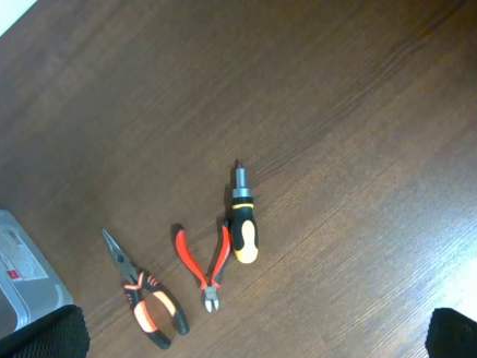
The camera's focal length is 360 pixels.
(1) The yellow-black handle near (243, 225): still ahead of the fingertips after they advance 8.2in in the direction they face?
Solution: Yes.
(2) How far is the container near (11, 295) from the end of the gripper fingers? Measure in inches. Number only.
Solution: 14.8
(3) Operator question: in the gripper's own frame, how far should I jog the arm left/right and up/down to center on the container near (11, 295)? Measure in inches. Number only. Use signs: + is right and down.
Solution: -10.1, 6.9
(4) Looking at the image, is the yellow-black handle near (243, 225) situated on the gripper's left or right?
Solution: left
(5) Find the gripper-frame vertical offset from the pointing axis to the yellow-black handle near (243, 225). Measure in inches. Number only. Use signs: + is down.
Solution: 5.0
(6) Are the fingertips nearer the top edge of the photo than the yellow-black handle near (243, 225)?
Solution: No.
